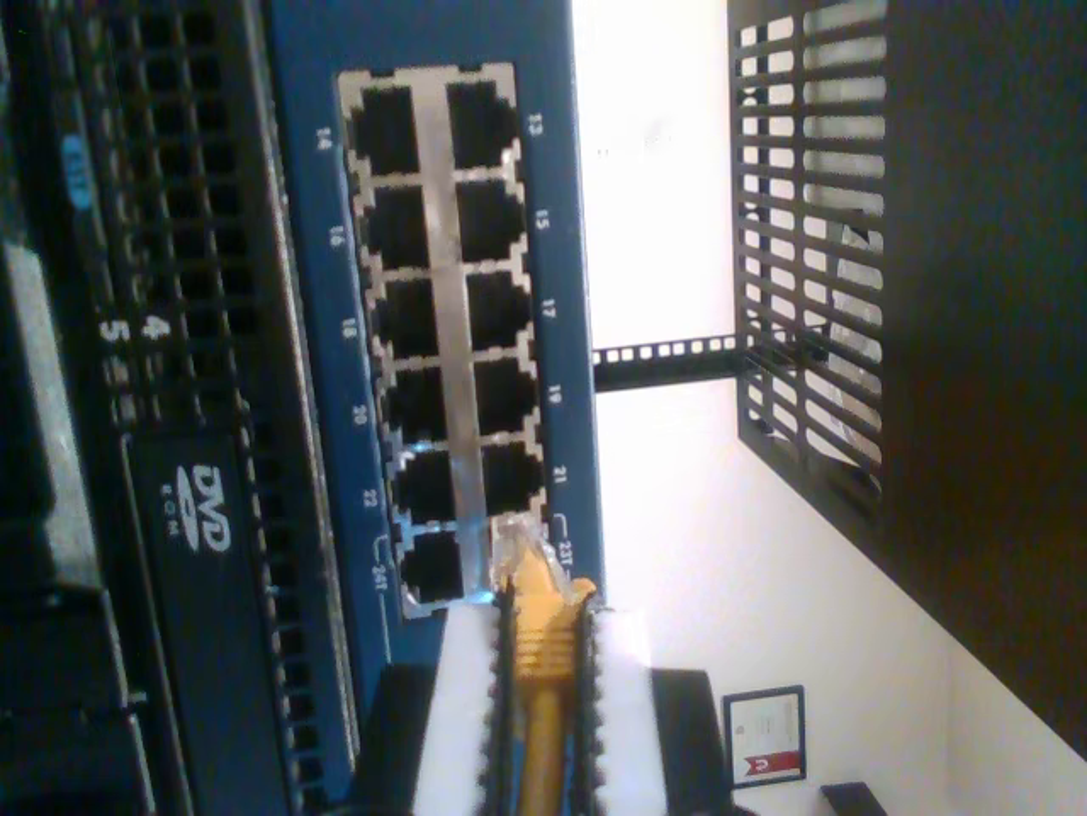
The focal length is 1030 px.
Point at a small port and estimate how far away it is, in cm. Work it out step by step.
Pixel: (493, 216)
Endpoints: (488, 182), (494, 259)
Apparent size = √((494 - 488)² + (259 - 182)²) = 77 px
Real size ≈ 1.2 cm
Depth = focal length × real size / apparent size = 1030 × 1.2 / 77 = 16.1 cm
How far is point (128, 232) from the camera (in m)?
0.140
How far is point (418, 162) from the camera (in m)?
0.155
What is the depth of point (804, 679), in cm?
295.2
